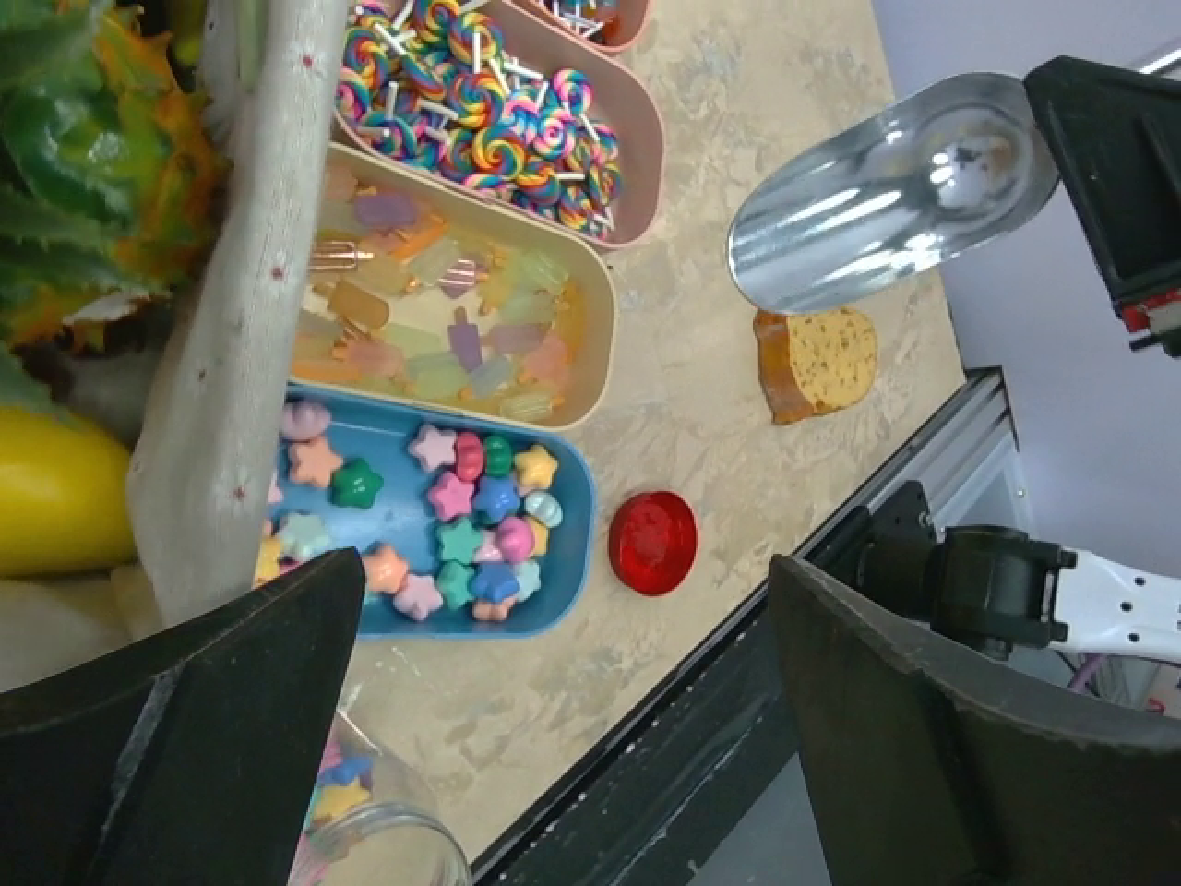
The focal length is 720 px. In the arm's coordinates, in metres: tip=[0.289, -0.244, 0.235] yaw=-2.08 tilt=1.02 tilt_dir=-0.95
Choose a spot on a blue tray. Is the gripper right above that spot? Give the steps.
Blue tray: at (375, 432)
Spot straight below the gripper: (308, 519)
Offset right in the image ≈ 0.032 m
Offset up in the image ≈ 0.040 m
Image right, in the arm's axes = (cos(yaw), sin(yaw)) = (cos(-2.08), sin(-2.08)) = (-0.487, -0.873)
Image up, in the arm's axes = (-sin(yaw), cos(yaw)) = (0.873, -0.487)
Move = offset right × image right + offset up × image up = 0.032 × (-0.487, -0.873) + 0.040 × (0.873, -0.487) = (0.019, -0.047) m
Target = tip + move = (0.289, -0.244) + (0.019, -0.047) = (0.308, -0.291) m
Length of the move = √(0.019² + (-0.047)²) = 0.051 m
Lined up (within 0.02 m)? 0.051 ≥ 0.02, so no
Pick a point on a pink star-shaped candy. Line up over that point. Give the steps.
Pink star-shaped candy: at (419, 598)
Spot straight below the gripper: (308, 519)
Offset right in the image ≈ 0.052 m
Offset up in the image ≈ -0.040 m
Image right, in the arm's axes = (cos(yaw), sin(yaw)) = (cos(-2.08), sin(-2.08)) = (-0.487, -0.873)
Image up, in the arm's axes = (-sin(yaw), cos(yaw)) = (0.873, -0.487)
Move = offset right × image right + offset up × image up = 0.052 × (-0.487, -0.873) + (-0.040) × (0.873, -0.487) = (-0.060, -0.026) m
Target = tip + move = (0.289, -0.244) + (-0.060, -0.026) = (0.229, -0.270) m
Length of the move = √((-0.060)² + (-0.026)²) = 0.065 m
Already lined up (within 0.02 m)? 0.065 ≥ 0.02, so no
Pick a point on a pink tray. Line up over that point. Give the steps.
Pink tray: at (547, 47)
Spot straight below the gripper: (308, 519)
Offset right in the image ≈ 0.106 m
Offset up in the image ≈ 0.238 m
Image right, in the arm's axes = (cos(yaw), sin(yaw)) = (cos(-2.08), sin(-2.08)) = (-0.487, -0.873)
Image up, in the arm's axes = (-sin(yaw), cos(yaw)) = (0.873, -0.487)
Move = offset right × image right + offset up × image up = 0.106 × (-0.487, -0.873) + 0.238 × (0.873, -0.487) = (0.156, -0.208) m
Target = tip + move = (0.289, -0.244) + (0.156, -0.208) = (0.445, -0.452) m
Length of the move = √(0.156² + (-0.208)²) = 0.260 m
Already lined up (within 0.02 m)? 0.260 ≥ 0.02, so no
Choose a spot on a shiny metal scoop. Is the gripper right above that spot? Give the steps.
Shiny metal scoop: at (949, 170)
Spot straight below the gripper: (308, 519)
Offset right in the image ≈ 0.162 m
Offset up in the image ≈ 0.126 m
Image right, in the arm's axes = (cos(yaw), sin(yaw)) = (cos(-2.08), sin(-2.08)) = (-0.487, -0.873)
Image up, in the arm's axes = (-sin(yaw), cos(yaw)) = (0.873, -0.487)
Move = offset right × image right + offset up × image up = 0.162 × (-0.487, -0.873) + 0.126 × (0.873, -0.487) = (0.031, -0.203) m
Target = tip + move = (0.289, -0.244) + (0.031, -0.203) = (0.320, -0.447) m
Length of the move = √(0.031² + (-0.203)²) = 0.205 m
Lined up (within 0.02 m)? 0.205 ≥ 0.02, so no
